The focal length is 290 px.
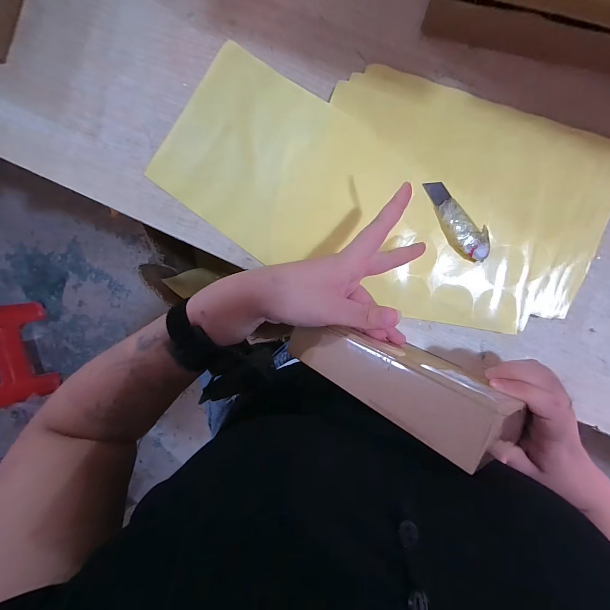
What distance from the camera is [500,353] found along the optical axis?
32.1 cm

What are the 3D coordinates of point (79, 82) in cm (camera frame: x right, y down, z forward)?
(-28.2, -27.9, 35.8)

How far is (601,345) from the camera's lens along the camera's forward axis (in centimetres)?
31.1

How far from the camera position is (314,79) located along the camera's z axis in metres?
0.32

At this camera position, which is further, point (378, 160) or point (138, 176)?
point (138, 176)

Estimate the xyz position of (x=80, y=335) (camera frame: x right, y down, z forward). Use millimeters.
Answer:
(-1056, 139, 1375)

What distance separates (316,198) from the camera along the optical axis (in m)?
0.33

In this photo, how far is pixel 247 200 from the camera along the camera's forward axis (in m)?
0.34

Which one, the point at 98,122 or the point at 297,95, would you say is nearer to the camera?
the point at 297,95

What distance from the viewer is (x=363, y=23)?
1.036 feet

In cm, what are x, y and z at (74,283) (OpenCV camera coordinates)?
(-99.9, -9.6, 126.6)

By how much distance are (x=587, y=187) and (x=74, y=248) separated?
5.438 ft

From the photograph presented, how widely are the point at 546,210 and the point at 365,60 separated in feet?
0.84

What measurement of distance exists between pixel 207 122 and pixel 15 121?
10.41 inches

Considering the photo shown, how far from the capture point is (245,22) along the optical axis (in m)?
0.33

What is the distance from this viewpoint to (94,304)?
4.147ft

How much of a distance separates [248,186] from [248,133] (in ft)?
0.20

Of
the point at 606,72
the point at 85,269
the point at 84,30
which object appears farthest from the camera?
the point at 85,269

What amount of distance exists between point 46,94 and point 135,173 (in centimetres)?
15.1

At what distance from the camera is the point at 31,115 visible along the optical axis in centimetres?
36.8

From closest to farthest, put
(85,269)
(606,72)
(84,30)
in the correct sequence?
1. (606,72)
2. (84,30)
3. (85,269)

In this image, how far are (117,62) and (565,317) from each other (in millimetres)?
601
